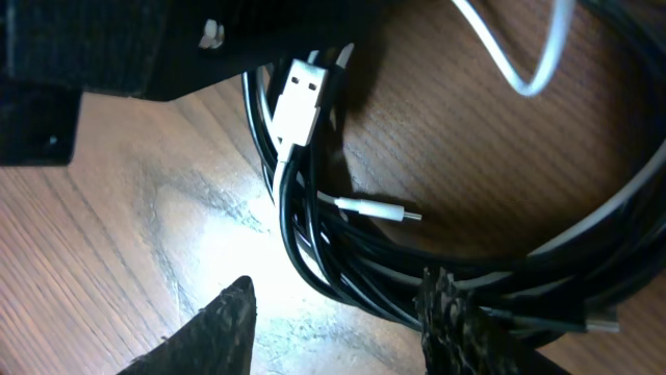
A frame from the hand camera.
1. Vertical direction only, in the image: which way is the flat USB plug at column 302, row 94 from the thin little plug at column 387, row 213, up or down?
up
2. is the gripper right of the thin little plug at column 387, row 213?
No.
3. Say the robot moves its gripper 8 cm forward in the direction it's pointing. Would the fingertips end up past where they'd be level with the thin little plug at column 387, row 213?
Yes.
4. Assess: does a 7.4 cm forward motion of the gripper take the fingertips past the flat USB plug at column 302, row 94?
Yes.
